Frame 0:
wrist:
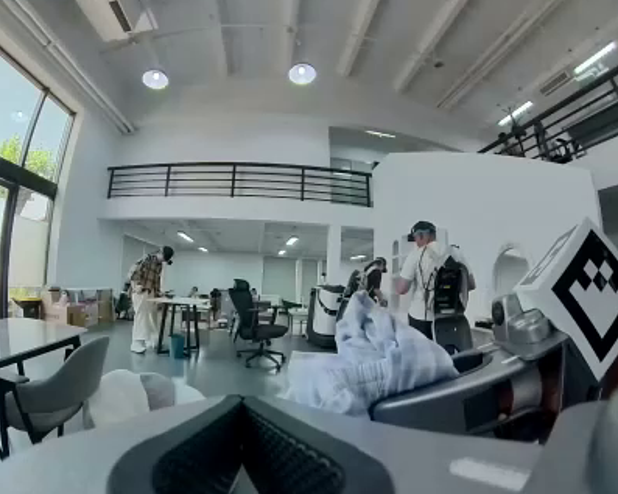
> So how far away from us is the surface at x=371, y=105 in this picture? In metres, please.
5.52 m
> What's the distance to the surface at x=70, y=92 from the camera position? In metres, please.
2.61 m
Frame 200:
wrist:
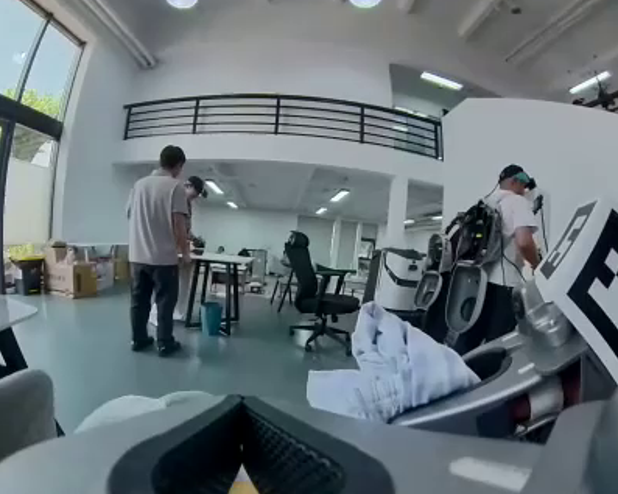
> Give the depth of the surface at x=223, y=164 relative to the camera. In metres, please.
4.22 m
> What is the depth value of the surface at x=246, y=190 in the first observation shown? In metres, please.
4.84 m
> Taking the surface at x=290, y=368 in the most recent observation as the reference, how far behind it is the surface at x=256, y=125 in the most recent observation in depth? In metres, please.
2.30 m
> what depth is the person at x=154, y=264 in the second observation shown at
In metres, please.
1.30 m
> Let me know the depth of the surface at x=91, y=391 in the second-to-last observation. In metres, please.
0.57 m
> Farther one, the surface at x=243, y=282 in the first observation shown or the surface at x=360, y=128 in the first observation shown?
the surface at x=360, y=128 in the first observation shown
